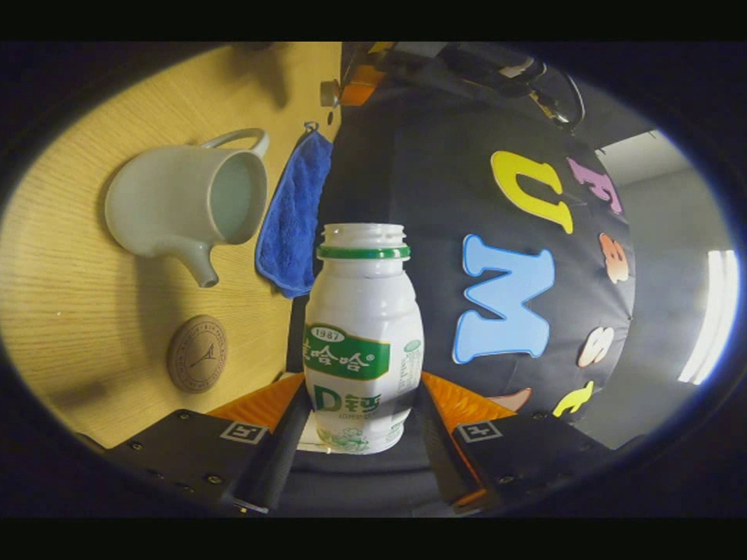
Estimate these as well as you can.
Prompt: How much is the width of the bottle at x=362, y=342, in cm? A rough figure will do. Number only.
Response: 6

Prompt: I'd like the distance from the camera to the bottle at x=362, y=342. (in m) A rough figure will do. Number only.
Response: 0.09

